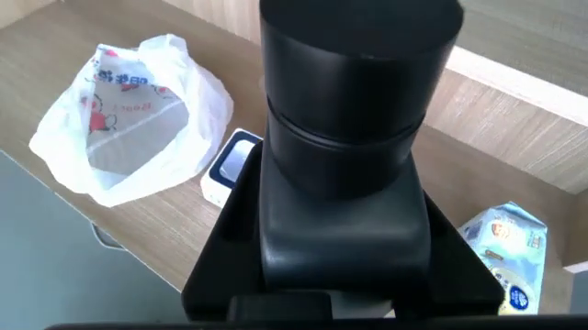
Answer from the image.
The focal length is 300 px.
Operator: Which is the closer of the two, the point at <120, 82> or the point at <198, 287>?
Robot: the point at <198, 287>
Operator: what depth is the point at <344, 115> at
Robot: 5.3 cm
Operator: Camera distance of the point at <525, 40>?
Robot: 29.4 cm
Operator: i need the depth for the point at <257, 277>
Robot: 7.4 cm
Operator: Taking depth into account, what's the distance between the point at <525, 40> and the point at <257, 277>?
Robot: 35.8 cm
Operator: camera to the point at <28, 283> longer than camera to the point at <162, 90>?
Robot: yes
Operator: Please determine how far apart the point at <344, 115> and the point at <120, 82> are.
Robot: 60.4 cm
